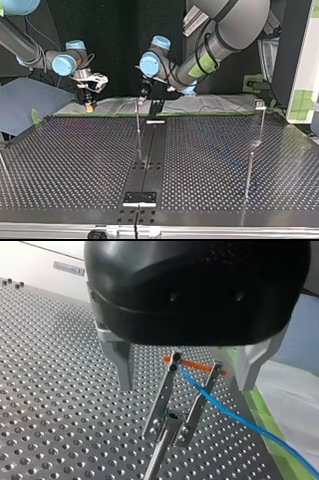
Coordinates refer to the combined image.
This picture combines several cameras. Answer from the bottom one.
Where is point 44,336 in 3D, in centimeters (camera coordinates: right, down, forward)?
(-20.2, -4.1, 53.6)

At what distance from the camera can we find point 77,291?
112.1cm

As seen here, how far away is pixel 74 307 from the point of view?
2.402ft

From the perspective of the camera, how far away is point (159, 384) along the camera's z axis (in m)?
0.505

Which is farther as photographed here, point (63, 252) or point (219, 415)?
point (63, 252)

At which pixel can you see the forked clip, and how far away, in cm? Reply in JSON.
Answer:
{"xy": [163, 392], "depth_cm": 18.1}

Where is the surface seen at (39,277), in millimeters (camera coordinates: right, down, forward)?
(-436, -302, 1120)

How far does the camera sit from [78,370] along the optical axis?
18.21 inches

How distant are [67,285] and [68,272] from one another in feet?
0.152

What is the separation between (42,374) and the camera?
1.387ft

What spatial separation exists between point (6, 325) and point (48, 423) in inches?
10.62

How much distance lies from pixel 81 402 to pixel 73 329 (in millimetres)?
258

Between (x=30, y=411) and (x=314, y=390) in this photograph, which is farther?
(x=314, y=390)

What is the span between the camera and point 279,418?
20.82 inches

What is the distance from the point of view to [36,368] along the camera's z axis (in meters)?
0.434

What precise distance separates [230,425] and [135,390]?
0.153m

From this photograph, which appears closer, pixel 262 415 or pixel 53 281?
pixel 262 415

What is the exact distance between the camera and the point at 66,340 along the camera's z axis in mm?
550
